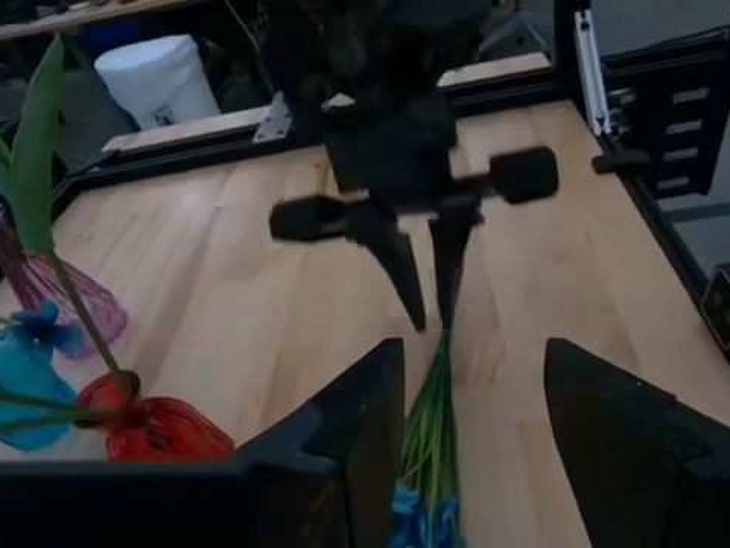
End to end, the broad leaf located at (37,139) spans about 8.8 centimetres.
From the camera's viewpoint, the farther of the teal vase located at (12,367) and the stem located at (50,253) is the teal vase.
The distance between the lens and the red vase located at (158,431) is 29.3 centimetres.
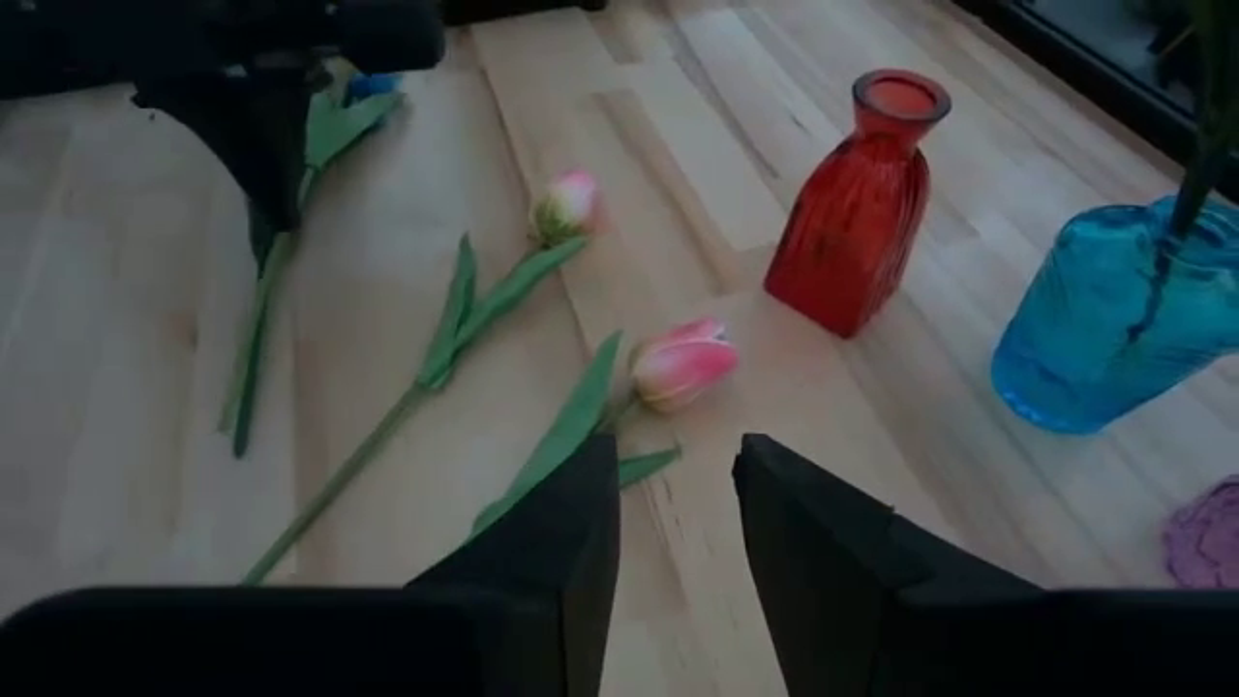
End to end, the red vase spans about 11.2 centimetres.
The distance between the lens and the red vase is 27.9 centimetres.
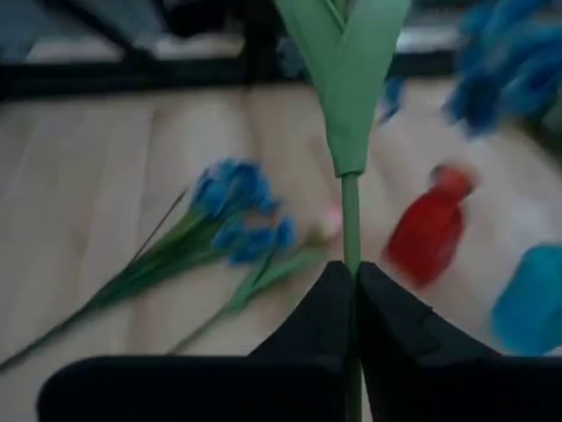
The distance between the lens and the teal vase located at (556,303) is 27.4 centimetres.
